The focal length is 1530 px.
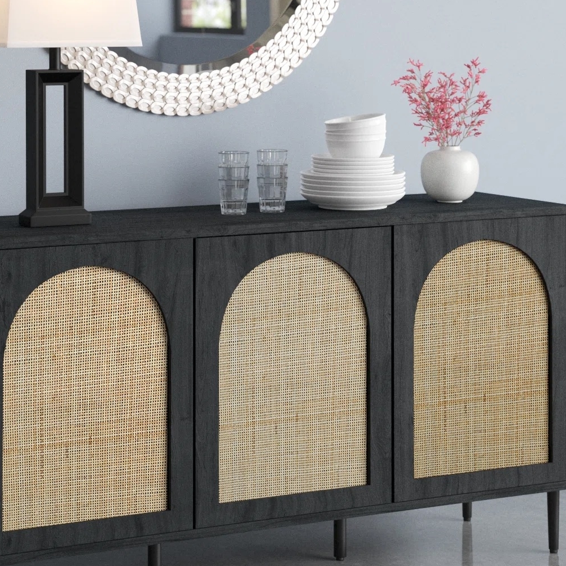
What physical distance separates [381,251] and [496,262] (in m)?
0.31

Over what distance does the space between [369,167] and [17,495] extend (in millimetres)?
1105

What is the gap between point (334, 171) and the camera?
3559 mm

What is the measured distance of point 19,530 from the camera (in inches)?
123

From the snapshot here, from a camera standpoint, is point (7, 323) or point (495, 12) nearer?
point (7, 323)

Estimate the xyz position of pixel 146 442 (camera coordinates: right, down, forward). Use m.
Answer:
(-0.29, 0.34, 3.24)

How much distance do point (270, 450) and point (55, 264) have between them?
0.66 meters

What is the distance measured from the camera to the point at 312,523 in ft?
13.0

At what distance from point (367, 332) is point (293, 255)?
0.86ft

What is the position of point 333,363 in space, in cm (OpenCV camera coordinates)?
(11, 18, 343)

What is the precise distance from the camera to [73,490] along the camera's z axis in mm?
3169

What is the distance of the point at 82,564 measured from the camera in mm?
3633

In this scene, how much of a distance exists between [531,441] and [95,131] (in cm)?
128

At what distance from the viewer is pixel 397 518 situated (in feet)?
13.3

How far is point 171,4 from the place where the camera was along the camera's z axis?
3687 millimetres

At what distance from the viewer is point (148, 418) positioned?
3.24 meters

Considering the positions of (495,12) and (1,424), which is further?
(495,12)

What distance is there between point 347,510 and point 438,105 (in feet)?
3.31

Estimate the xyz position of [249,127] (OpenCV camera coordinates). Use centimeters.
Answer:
(-8, -39, 385)

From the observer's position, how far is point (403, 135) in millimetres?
4053
